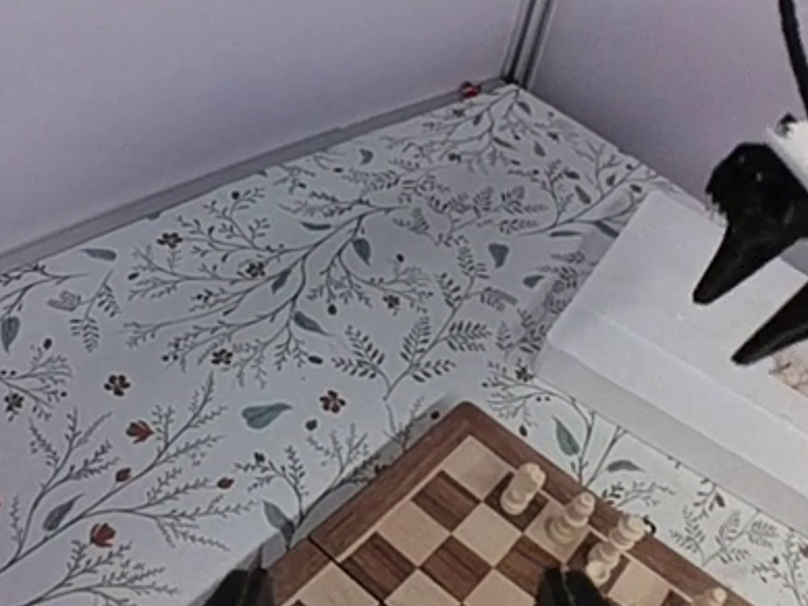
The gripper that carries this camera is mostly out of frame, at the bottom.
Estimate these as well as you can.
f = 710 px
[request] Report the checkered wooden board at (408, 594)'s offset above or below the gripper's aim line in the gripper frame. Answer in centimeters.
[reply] 22.3 centimeters down
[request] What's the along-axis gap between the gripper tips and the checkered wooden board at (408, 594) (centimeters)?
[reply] approx. 16.4 centimeters
